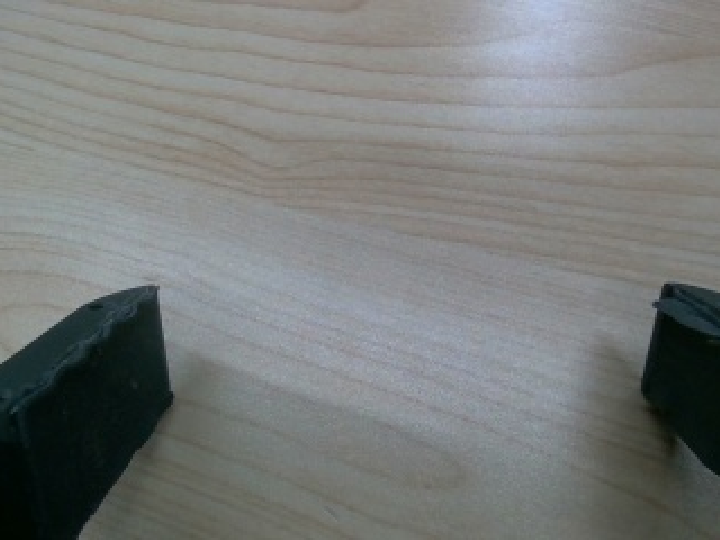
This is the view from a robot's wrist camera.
<question>For the log: distance between the point at x=617, y=325 and the point at x=354, y=259?
(1) 10.7 cm
(2) 5.8 cm</question>
<answer>2</answer>
<question>Give the depth of the point at x=617, y=325 relative to the camera.
(1) 17.7 cm
(2) 30.5 cm
(3) 52.7 cm
(4) 10.2 cm</question>
<answer>4</answer>
<question>Where along the depth axis is the point at x=403, y=28, counting from the camera?
(1) 37.4 cm
(2) 14.5 cm
(3) 23.3 cm</question>
<answer>2</answer>
<question>Find the depth of the point at x=448, y=340.
(1) 6.9 cm
(2) 10.2 cm</question>
<answer>2</answer>
<question>Which of these is closer to the viewer: the point at x=410, y=174 or the point at x=435, y=473?
(1) the point at x=435, y=473
(2) the point at x=410, y=174</question>
<answer>1</answer>
<question>how far apart the point at x=435, y=473 and the point at x=448, y=340
(1) 1.3 cm
(2) 2.6 cm</question>
<answer>2</answer>
